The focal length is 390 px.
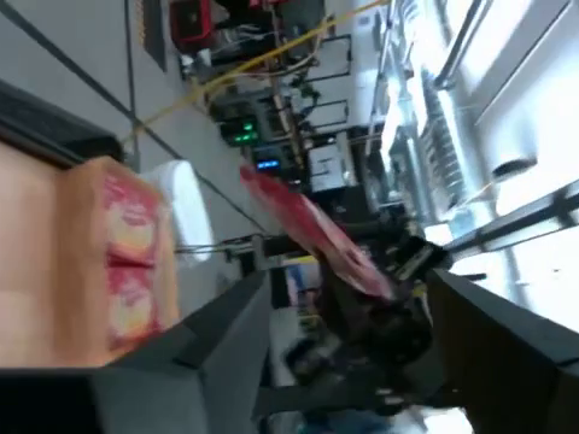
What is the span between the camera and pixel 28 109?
0.871 meters

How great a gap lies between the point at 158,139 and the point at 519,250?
3.552m

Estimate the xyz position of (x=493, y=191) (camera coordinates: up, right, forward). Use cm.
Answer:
(27.1, 213.4, 394.6)

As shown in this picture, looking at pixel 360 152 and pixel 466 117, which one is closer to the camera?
pixel 466 117

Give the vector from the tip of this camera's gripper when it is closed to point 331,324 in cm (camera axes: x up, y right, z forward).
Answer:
(-7.6, 2.1, 23.8)

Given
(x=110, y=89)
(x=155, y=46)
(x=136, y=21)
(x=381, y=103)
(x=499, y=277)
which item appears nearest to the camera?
(x=110, y=89)

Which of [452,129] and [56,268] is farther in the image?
[452,129]

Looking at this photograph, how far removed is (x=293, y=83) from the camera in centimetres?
531.8

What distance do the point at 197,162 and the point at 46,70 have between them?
202.2 centimetres

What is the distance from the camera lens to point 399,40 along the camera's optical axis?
541.5 cm

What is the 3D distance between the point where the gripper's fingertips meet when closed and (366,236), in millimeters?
980

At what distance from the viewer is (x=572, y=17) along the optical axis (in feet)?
8.635

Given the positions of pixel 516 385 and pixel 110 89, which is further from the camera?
pixel 110 89

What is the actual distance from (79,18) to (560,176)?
3549mm

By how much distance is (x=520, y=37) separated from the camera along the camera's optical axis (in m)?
3.249

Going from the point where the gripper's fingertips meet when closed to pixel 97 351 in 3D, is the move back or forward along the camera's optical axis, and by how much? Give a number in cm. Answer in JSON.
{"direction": "forward", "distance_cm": 33.5}

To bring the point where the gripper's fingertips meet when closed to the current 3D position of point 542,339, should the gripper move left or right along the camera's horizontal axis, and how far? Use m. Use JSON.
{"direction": "right", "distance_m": 0.026}

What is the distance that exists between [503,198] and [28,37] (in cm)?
398.1

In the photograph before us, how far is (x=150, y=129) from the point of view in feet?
9.693

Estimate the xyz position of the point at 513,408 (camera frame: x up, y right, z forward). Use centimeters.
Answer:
(-3.3, 3.8, 6.4)

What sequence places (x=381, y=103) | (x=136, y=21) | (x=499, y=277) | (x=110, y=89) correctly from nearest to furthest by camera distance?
(x=110, y=89), (x=136, y=21), (x=499, y=277), (x=381, y=103)

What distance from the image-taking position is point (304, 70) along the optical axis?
502.5 cm

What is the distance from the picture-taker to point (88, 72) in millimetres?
2236

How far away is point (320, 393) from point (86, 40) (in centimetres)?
255.0

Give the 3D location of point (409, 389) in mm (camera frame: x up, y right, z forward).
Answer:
(-136, 94, 299)

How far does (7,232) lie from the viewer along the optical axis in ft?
1.377

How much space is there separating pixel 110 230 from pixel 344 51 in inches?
220.32
